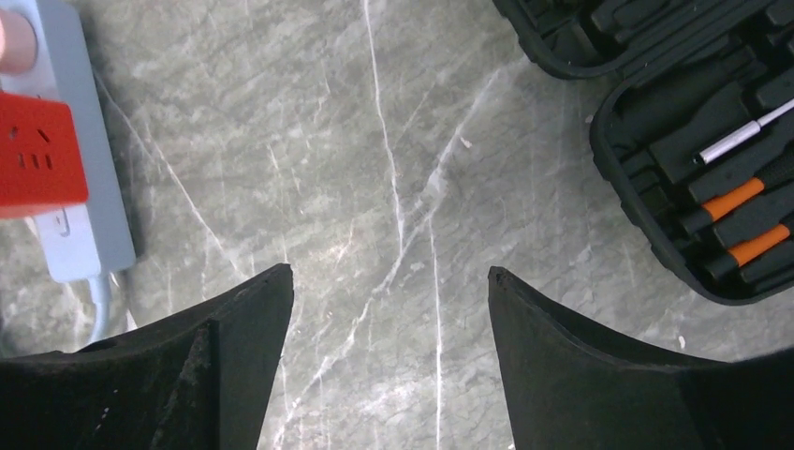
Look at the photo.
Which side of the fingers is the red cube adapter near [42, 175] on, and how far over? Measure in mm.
Roughly 188 mm left for the red cube adapter near [42, 175].

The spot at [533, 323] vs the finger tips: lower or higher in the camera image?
The spot at [533, 323] is lower in the camera image.

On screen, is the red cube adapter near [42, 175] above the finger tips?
Yes.

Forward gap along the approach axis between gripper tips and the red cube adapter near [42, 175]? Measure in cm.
Approx. 7.5 cm.

